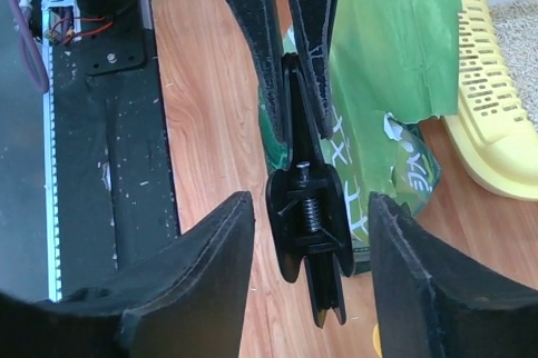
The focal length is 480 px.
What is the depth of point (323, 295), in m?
0.170
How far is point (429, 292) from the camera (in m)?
0.073
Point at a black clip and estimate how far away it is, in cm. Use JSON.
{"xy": [307, 216], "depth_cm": 15.0}
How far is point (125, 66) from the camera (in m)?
0.541
